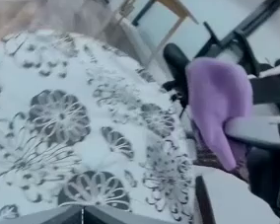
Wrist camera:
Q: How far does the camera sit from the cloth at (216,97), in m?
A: That's 0.199 m.
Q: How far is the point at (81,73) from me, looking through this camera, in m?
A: Around 0.196 m.
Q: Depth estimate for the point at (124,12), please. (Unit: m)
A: I'd estimate 2.841 m.
